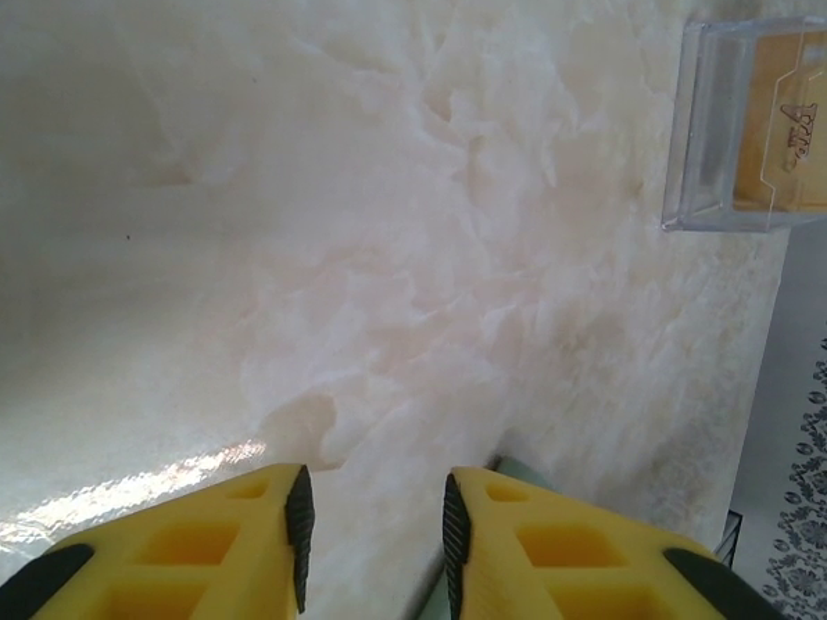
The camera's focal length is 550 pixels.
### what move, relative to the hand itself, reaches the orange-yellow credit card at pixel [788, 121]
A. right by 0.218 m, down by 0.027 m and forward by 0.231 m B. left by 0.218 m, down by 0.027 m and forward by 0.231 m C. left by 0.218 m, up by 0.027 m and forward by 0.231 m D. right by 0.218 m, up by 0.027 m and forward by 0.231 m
D.

